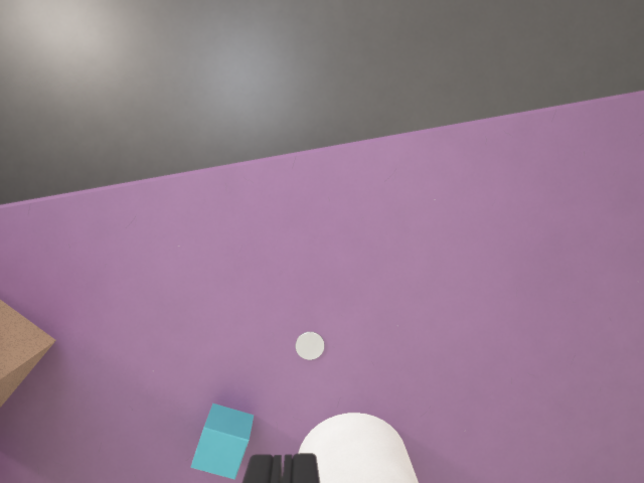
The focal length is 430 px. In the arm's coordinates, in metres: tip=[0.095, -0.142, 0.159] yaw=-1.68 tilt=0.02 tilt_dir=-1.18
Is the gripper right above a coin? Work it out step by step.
Coin: at (310, 345)
Going straight down, the gripper lands at: (293, 312)
Gap right in the image ≈ 0.010 m
Gap up in the image ≈ -0.021 m
Image right, in the arm's axes = (cos(yaw), sin(yaw)) = (cos(-1.68), sin(-1.68)) = (-0.109, -0.994)
Image up, in the arm's axes = (-sin(yaw), cos(yaw)) = (0.994, -0.109)
Move = gap right × image right + gap up × image up = 0.010 × (-0.109, -0.994) + (-0.021) × (0.994, -0.109) = (-0.022, -0.008) m
Goal = tip + move = (0.095, -0.142) + (-0.022, -0.008) = (0.073, -0.150) m
Distance to move = √((-0.022)² + (-0.008)²) = 0.023 m
Lined up (within 0.02 m)? 0.023 ≥ 0.02, so no
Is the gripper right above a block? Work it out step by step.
Block: at (223, 442)
Going straight down, the gripper lands at: (293, 312)
Gap right in the image ≈ -0.042 m
Gap up in the image ≈ -0.067 m
Image right, in the arm's axes = (cos(yaw), sin(yaw)) = (cos(-1.68), sin(-1.68)) = (-0.109, -0.994)
Image up, in the arm's axes = (-sin(yaw), cos(yaw)) = (0.994, -0.109)
Move = gap right × image right + gap up × image up = -0.042 × (-0.109, -0.994) + (-0.067) × (0.994, -0.109) = (-0.062, 0.049) m
Goal = tip + move = (0.095, -0.142) + (-0.062, 0.049) = (0.033, -0.093) m
Distance to move = √((-0.062)² + 0.049²) = 0.079 m
Lined up (within 0.02 m)? 0.079 ≥ 0.02, so no
